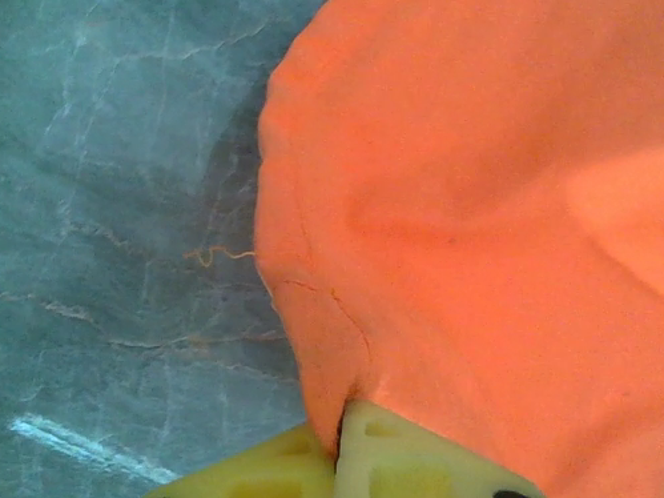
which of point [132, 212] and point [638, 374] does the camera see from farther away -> point [638, 374]
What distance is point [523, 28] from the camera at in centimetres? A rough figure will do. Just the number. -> 21
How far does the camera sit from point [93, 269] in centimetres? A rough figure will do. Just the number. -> 17
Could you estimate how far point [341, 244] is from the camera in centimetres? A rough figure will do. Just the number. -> 19
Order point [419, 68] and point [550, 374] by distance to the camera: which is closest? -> point [419, 68]
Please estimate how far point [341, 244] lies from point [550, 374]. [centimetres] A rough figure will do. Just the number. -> 11
